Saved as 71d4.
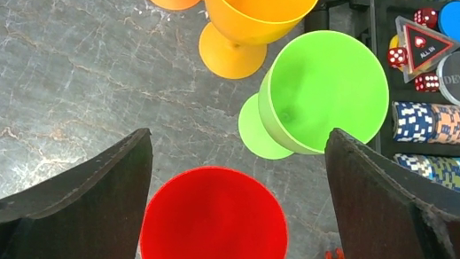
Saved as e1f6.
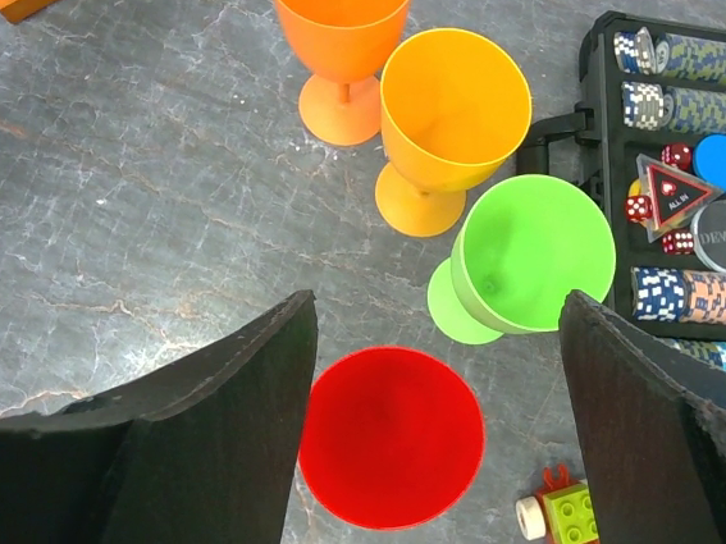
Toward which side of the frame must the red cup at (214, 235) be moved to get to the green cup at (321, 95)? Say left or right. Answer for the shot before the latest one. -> Right.
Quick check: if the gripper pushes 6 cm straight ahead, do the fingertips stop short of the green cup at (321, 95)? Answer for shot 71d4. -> Yes.
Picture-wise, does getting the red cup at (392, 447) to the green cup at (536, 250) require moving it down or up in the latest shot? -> Up.
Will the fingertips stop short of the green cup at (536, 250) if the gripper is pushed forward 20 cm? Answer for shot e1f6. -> No.
